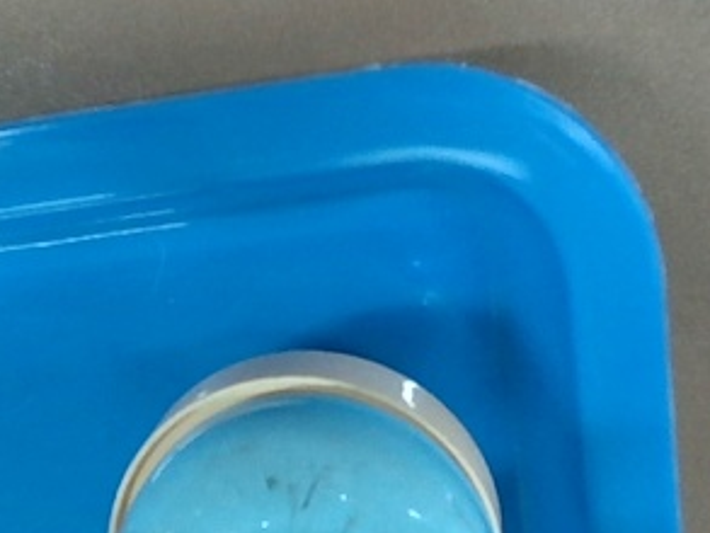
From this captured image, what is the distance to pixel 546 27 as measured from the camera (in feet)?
0.534

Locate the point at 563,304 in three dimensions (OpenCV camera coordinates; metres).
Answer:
(0.033, 0.006, 0.147)

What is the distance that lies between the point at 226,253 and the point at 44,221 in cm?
3.4

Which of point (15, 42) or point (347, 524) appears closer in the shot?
point (347, 524)

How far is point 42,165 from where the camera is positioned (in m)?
0.147

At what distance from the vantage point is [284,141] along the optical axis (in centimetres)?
14.2

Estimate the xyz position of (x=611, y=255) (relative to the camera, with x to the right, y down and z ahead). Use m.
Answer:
(0.039, -0.002, 0.141)

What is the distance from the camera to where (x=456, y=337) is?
0.176m

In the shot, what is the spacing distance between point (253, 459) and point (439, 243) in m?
0.054

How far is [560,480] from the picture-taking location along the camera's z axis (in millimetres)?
167

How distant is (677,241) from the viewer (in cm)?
17.1

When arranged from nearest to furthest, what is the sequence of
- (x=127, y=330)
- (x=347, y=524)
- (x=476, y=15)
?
1. (x=347, y=524)
2. (x=476, y=15)
3. (x=127, y=330)

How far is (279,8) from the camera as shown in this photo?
16.5 centimetres

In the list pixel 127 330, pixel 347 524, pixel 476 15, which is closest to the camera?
pixel 347 524

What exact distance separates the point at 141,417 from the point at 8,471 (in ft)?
0.105

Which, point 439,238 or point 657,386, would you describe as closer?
point 657,386

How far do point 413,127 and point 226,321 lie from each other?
0.062 m

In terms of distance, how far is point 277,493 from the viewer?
0.136 m

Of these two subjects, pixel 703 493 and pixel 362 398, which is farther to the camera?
pixel 703 493

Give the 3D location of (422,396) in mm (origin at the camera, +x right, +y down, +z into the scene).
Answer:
(11, 22, 158)

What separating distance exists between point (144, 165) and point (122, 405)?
0.063 metres

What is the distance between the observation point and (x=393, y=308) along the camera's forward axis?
6.95 inches
